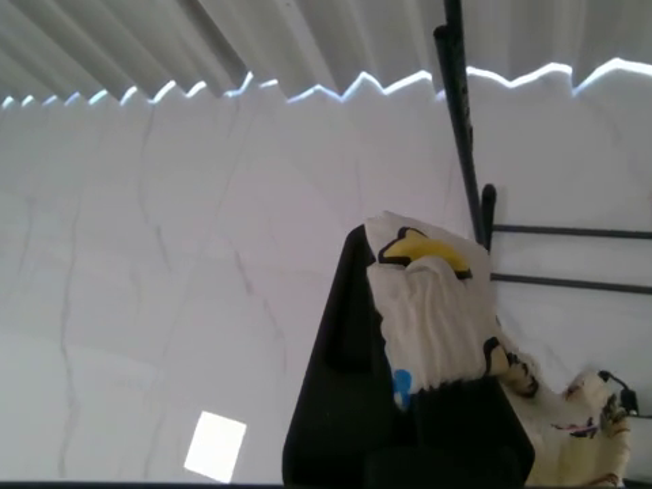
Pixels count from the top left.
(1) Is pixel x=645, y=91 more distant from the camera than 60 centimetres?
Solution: yes
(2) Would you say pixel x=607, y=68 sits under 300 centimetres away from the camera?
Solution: yes
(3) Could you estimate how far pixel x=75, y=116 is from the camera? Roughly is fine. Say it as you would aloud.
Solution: two hundred eleven centimetres
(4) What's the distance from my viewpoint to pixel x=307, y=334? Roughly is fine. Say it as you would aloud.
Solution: one hundred twenty-four centimetres
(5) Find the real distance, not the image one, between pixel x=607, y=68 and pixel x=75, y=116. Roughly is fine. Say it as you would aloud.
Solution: two hundred eighteen centimetres
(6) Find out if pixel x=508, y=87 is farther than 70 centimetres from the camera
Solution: yes
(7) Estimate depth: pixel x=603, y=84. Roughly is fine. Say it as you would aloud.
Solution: one hundred twenty-four centimetres
